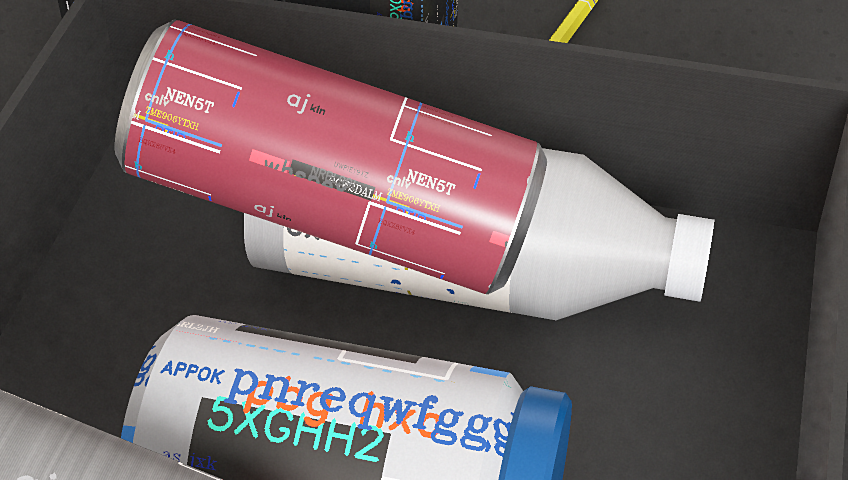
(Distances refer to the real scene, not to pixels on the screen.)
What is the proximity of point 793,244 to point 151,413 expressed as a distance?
273 mm

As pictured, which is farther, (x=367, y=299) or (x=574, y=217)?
(x=367, y=299)

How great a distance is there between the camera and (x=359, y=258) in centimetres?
54.8

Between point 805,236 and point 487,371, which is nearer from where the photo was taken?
point 487,371

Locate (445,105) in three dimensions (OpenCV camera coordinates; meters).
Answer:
(0.008, -0.053, 0.603)

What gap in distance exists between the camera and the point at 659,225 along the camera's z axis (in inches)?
21.42

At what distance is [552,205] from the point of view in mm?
531

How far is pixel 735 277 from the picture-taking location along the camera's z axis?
0.587m

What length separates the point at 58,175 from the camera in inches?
23.41

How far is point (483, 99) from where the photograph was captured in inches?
23.49

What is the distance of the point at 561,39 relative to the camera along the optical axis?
2.241 ft

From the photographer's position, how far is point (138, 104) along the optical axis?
0.477 metres

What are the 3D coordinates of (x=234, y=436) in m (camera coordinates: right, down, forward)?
(-0.056, 0.058, 0.450)

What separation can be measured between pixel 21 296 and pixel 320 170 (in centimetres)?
16.3

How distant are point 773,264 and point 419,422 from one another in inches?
8.04

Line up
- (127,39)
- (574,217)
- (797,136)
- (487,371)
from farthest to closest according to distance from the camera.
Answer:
(127,39)
(797,136)
(574,217)
(487,371)

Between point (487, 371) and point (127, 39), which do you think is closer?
point (487, 371)

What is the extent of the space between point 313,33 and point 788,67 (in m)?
0.223

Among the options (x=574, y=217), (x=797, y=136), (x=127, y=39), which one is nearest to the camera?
(x=574, y=217)

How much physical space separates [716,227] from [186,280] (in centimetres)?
20.9

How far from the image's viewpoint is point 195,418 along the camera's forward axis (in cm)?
45.2

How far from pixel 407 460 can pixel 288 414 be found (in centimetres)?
3.8

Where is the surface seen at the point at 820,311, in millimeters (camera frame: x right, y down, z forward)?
(139, 25, 536)
